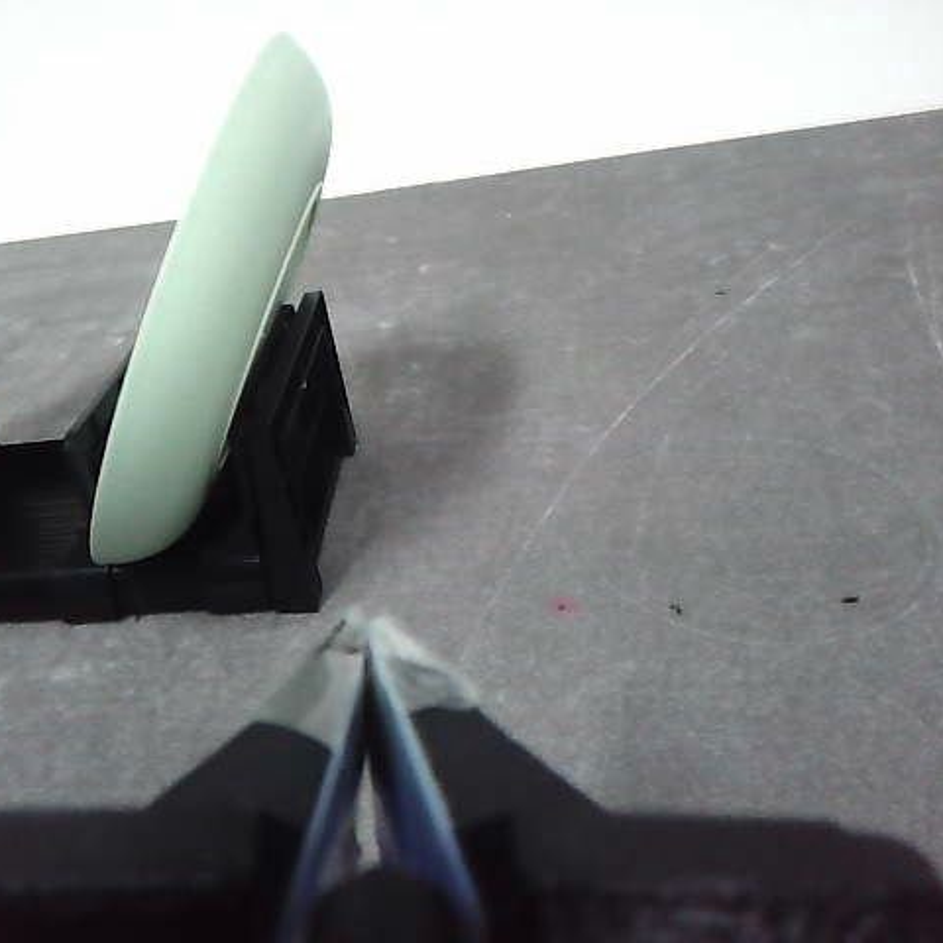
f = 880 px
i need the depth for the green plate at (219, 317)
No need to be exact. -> 24 cm.
